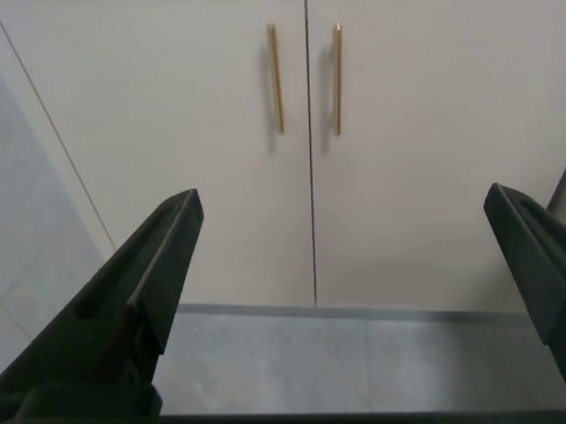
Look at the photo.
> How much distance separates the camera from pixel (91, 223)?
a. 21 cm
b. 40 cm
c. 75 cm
c
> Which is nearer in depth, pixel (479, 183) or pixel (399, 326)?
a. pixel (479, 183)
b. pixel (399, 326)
a
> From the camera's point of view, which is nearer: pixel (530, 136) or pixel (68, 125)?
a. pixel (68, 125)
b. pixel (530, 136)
b
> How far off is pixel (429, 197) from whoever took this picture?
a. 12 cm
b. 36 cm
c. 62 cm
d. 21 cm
c
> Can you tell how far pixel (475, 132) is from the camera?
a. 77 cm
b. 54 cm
b
